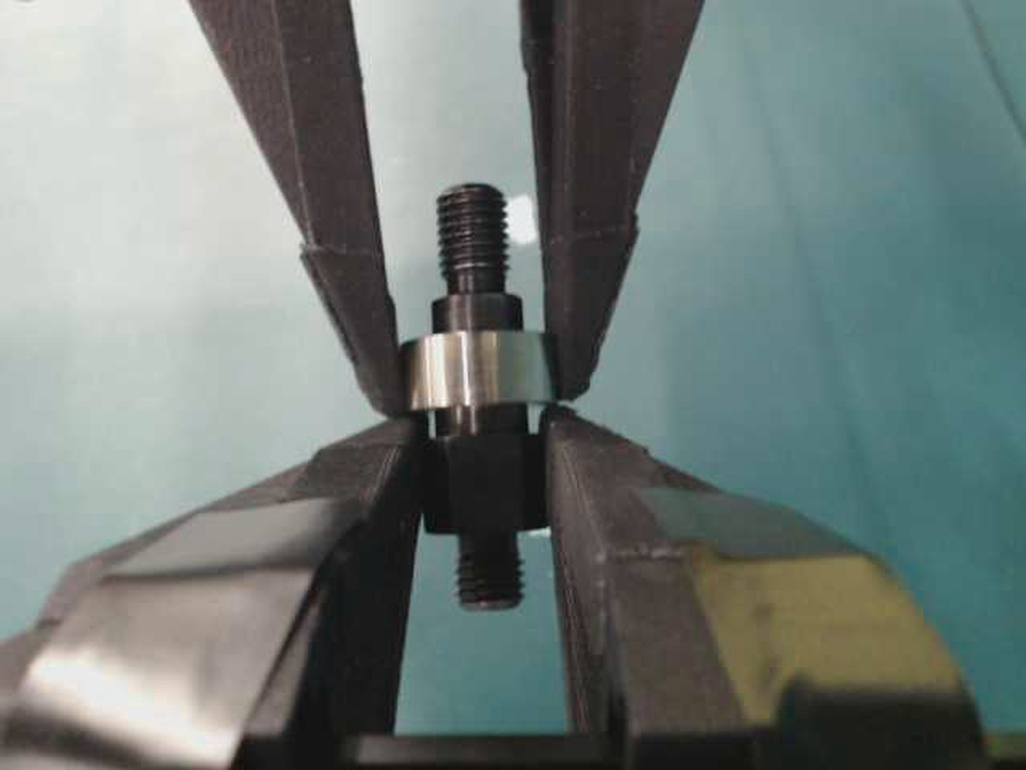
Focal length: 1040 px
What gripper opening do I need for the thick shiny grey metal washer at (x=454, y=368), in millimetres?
About 11 mm.
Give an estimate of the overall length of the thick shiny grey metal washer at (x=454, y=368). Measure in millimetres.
around 22 mm
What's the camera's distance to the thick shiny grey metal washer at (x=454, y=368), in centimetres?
Around 15.5 cm.
